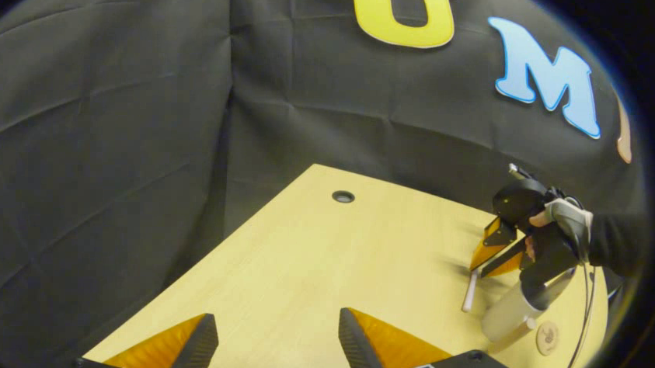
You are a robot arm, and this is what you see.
Of the spot at <246, 76> and the spot at <324, 256>, the one sitting further away is the spot at <246, 76>.
The spot at <297, 32> and the spot at <251, 141> sit about 516 mm from each other.
The spot at <356, 43> and the spot at <375, 221> sit about 606 mm from each other.
Along the camera's viewing axis, the spot at <251, 141> is 931 mm out.
The real-world distance between the spot at <246, 76> and the spot at <206, 142> is approximately 332 mm.
Measured from the camera, the spot at <356, 43> is 660 mm away.
The distance between the lens and the spot at <206, 142> is 788 mm.
